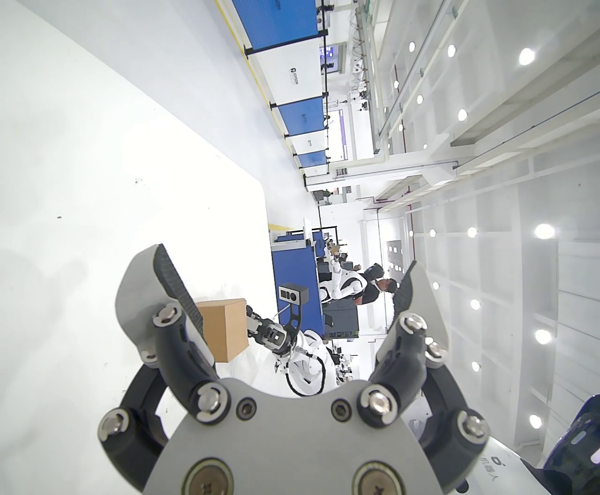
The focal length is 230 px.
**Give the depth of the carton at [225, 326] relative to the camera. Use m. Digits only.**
0.32

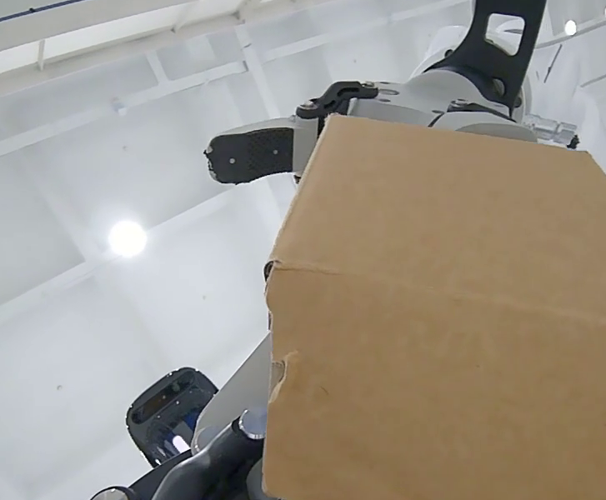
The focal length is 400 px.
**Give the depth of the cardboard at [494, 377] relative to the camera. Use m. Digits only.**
0.06

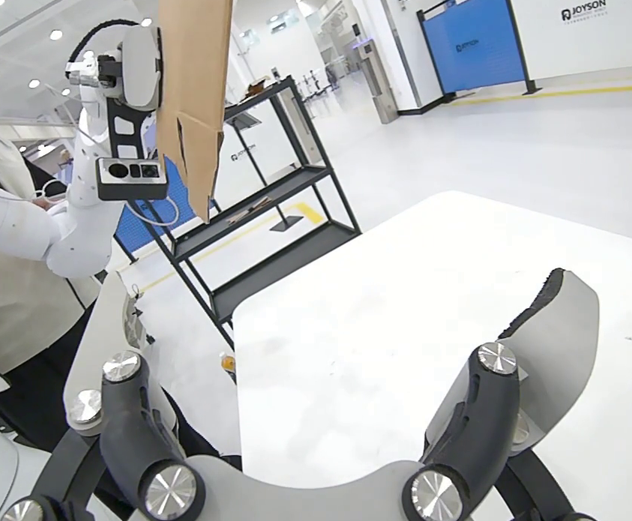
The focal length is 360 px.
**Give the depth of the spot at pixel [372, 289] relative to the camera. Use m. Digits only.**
0.64

